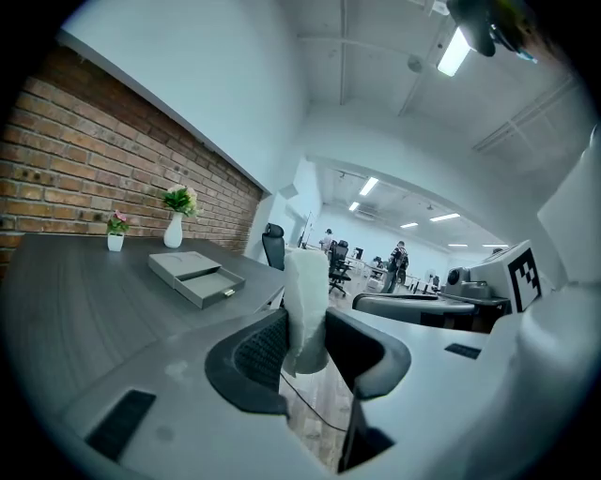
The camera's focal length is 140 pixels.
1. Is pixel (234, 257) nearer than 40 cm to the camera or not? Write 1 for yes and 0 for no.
0
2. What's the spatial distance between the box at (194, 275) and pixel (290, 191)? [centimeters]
168.3
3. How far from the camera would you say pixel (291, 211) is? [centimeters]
285.5
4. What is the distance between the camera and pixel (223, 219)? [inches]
48.3
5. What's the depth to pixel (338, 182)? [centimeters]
415.9
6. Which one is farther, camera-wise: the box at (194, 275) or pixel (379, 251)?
pixel (379, 251)
